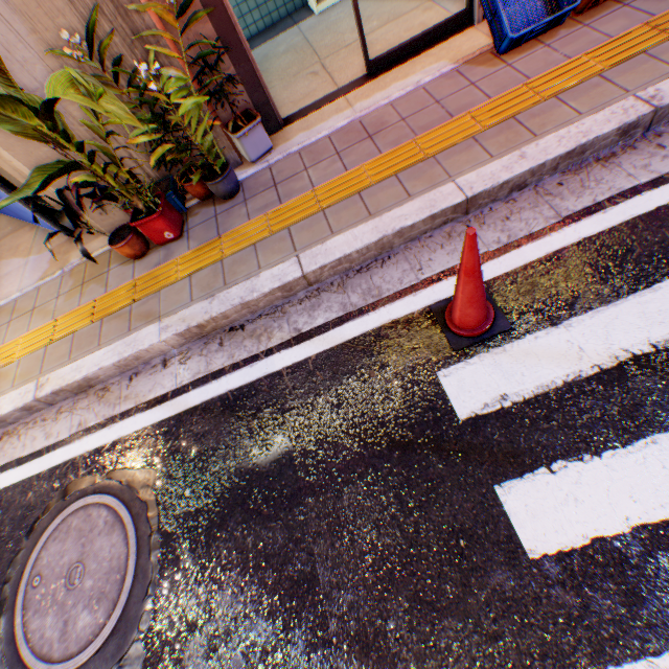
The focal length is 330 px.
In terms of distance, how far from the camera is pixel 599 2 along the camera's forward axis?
2.98m

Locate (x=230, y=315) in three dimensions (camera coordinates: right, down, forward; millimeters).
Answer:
(-892, -166, 2867)

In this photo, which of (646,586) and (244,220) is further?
(244,220)

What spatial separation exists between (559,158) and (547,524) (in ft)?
8.03

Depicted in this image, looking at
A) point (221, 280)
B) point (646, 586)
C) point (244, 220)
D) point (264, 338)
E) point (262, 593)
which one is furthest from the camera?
point (244, 220)

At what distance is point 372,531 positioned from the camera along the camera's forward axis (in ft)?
6.28

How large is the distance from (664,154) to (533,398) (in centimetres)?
208

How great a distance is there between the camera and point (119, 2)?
2.53 metres

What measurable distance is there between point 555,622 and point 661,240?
2.27m

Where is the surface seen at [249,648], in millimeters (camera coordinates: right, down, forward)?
(-471, 1737, 1850)

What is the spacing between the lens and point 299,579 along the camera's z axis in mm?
1923

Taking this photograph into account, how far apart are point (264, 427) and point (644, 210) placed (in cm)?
301

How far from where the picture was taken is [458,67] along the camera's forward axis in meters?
3.30

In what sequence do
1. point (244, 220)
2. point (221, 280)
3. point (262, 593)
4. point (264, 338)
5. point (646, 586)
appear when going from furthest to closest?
point (244, 220), point (221, 280), point (264, 338), point (262, 593), point (646, 586)

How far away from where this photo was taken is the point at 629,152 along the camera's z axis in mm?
2473

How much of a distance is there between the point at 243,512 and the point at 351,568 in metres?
0.79

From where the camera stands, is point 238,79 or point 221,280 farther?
point 238,79

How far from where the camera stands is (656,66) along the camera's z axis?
251cm

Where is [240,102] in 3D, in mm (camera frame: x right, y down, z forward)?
(-982, -2429, 3510)

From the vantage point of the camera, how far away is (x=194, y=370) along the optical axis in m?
2.88

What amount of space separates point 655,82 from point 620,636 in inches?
137

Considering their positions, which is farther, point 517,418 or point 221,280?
point 221,280

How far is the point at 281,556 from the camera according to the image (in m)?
2.01
